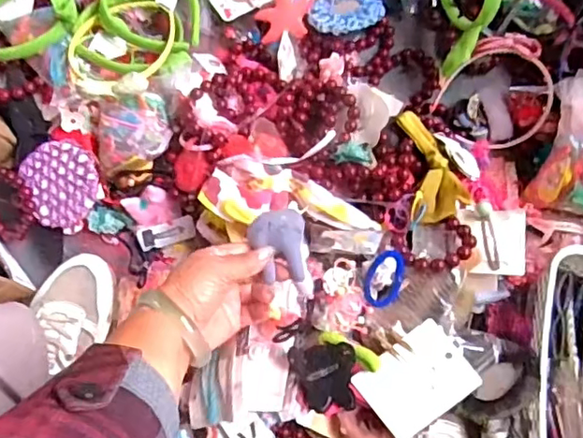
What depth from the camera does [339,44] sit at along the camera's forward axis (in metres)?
0.76

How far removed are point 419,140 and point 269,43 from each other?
0.778ft

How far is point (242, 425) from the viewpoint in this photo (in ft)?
1.99

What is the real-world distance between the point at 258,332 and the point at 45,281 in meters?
0.25

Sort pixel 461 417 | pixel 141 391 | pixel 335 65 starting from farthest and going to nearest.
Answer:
pixel 335 65, pixel 461 417, pixel 141 391

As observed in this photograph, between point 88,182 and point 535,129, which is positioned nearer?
point 88,182

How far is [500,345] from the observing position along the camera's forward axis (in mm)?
639

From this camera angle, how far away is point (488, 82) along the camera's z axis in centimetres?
77.1

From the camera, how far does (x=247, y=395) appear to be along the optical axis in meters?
0.58

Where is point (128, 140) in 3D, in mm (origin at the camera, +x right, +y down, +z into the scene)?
(-181, -87, 649)

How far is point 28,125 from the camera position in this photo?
685 millimetres

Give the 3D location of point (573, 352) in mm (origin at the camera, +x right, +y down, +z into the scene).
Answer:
(307, 146, 658)

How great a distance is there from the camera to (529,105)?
74.4 centimetres

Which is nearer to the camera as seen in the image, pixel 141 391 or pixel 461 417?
pixel 141 391

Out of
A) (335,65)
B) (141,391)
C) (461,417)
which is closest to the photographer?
(141,391)

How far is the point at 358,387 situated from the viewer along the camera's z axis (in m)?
0.58

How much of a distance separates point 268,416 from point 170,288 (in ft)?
0.74

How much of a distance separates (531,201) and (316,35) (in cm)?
33.3

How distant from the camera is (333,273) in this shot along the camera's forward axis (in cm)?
59.4

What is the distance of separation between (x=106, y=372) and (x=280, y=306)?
27.7 cm

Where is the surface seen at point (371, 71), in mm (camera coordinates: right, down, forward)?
(103, -189, 766)

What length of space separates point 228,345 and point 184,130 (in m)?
0.25
